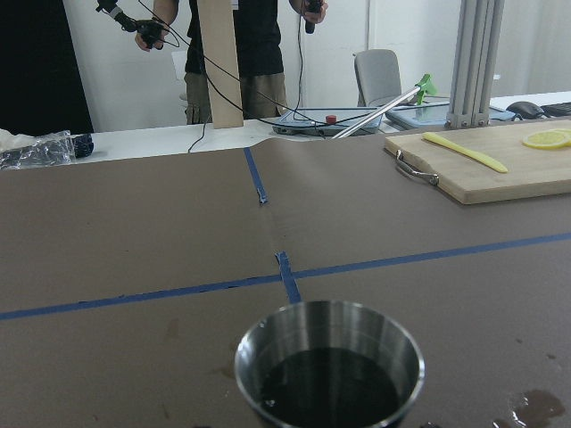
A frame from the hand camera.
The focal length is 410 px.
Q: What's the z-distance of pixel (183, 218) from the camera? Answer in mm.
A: approx. 465 mm
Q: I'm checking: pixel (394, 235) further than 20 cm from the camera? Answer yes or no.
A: yes
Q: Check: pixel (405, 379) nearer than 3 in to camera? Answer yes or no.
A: no
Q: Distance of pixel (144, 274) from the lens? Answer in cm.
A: approx. 36.5 cm
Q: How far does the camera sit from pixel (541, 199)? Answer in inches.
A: approx. 18.0 in
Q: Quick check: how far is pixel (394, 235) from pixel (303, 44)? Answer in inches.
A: approx. 89.8 in
